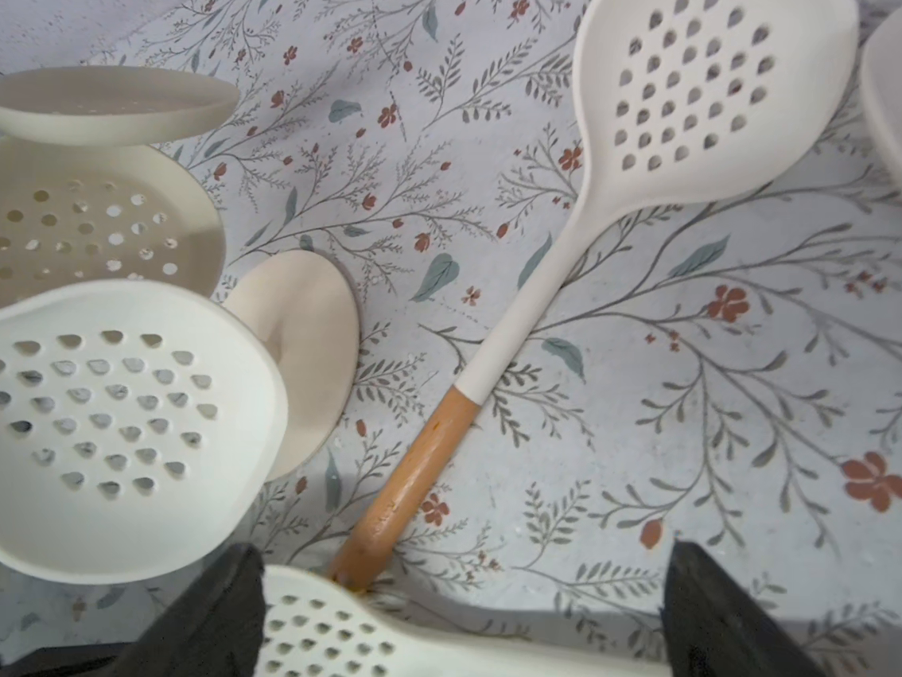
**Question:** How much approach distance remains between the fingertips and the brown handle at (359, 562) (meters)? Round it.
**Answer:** 0.11 m

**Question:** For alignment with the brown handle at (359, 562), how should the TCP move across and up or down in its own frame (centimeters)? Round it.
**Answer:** left: 5 cm; down: 15 cm

